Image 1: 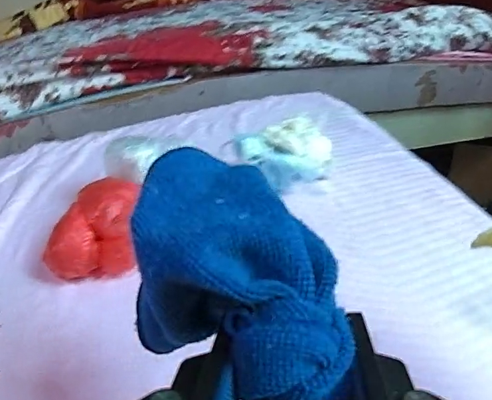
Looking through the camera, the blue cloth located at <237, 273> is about 10 cm away.
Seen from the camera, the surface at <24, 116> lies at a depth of 56 cm.
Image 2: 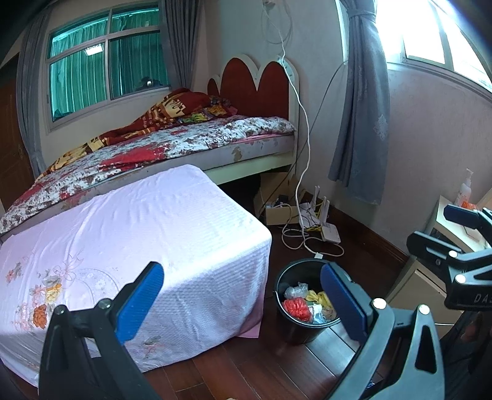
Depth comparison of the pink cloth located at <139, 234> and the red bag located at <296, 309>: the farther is the red bag.
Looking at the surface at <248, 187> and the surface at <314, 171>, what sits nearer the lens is the surface at <314, 171>.
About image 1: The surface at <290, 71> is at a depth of 65 cm.
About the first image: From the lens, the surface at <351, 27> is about 71 cm away.
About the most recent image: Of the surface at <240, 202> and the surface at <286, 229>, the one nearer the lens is the surface at <286, 229>.
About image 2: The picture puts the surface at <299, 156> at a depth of 119 cm.
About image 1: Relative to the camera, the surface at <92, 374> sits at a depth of 23 cm.
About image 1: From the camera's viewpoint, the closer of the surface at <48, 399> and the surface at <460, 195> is the surface at <48, 399>.
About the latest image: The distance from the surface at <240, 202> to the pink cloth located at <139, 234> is 95 cm.
